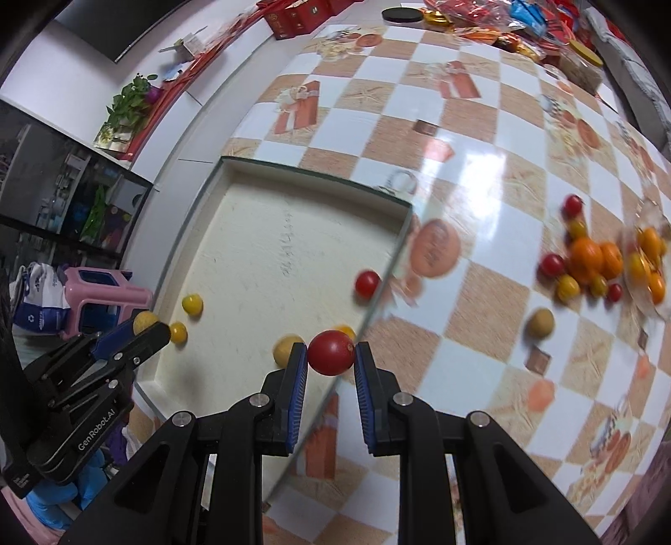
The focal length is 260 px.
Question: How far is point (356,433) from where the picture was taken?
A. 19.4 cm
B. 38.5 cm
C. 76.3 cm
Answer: A

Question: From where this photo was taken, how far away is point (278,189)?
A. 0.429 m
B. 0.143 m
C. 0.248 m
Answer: C

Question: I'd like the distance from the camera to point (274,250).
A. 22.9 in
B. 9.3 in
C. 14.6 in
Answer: B

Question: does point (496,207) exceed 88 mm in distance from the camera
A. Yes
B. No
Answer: A

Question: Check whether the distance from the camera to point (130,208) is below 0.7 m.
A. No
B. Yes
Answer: A

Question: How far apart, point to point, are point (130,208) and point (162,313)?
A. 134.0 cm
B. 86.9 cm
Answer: A

